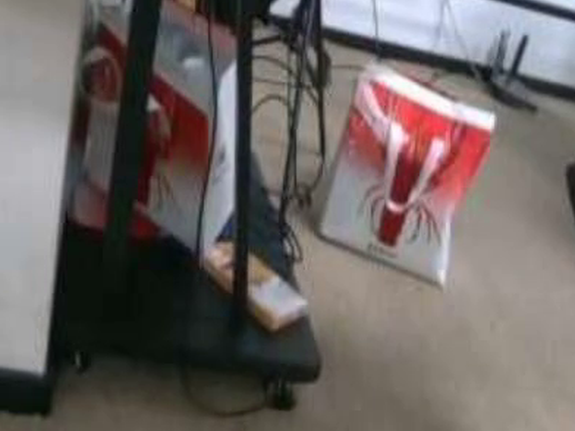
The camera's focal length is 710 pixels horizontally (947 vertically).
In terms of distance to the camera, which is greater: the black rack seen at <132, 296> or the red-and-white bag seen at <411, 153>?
The red-and-white bag.

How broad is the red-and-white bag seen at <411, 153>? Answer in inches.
10 inches.

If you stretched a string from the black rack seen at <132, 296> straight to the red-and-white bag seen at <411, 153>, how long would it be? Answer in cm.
67 centimetres.

